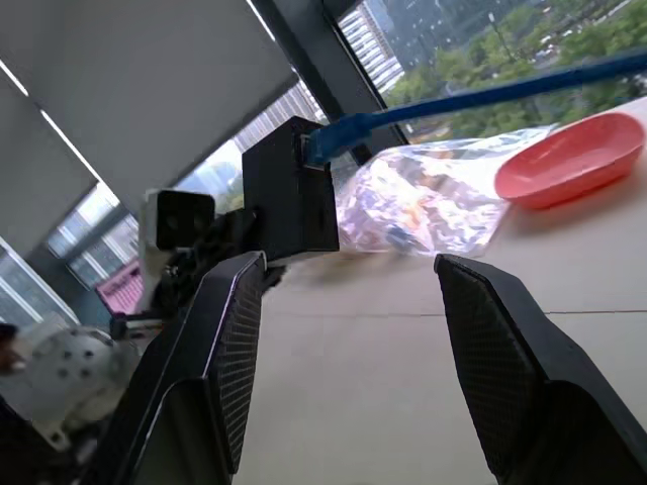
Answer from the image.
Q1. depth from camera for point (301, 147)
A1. About 16.1 cm from the camera.

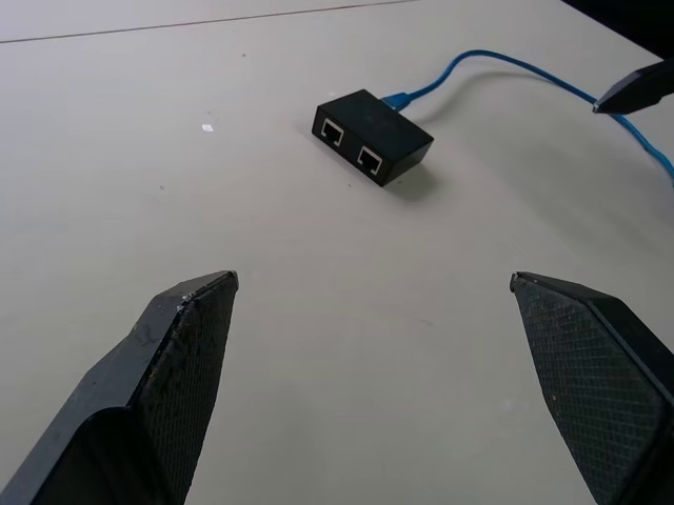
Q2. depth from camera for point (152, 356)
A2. About 6.2 cm from the camera.

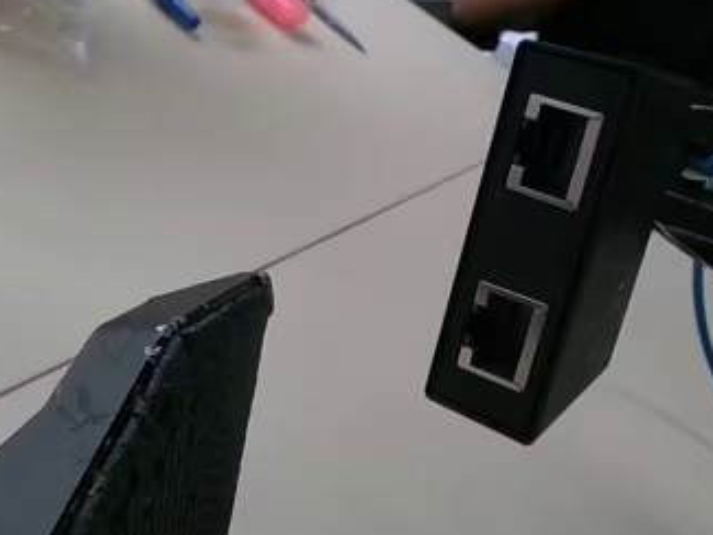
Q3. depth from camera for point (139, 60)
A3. About 45.3 cm from the camera.

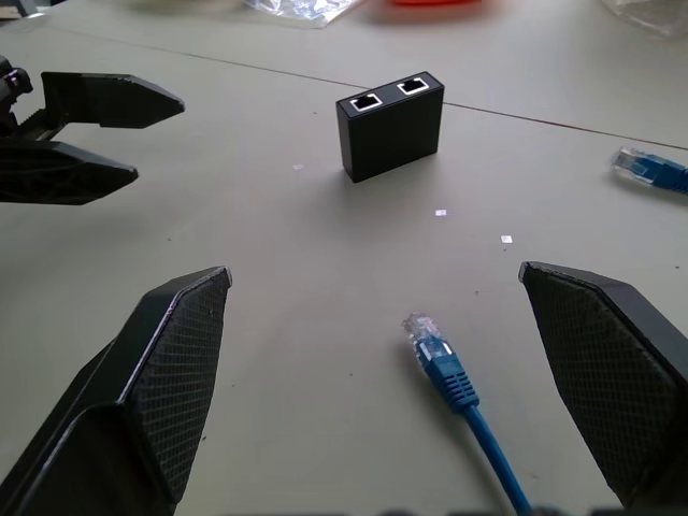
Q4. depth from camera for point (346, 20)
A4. About 41.4 cm from the camera.

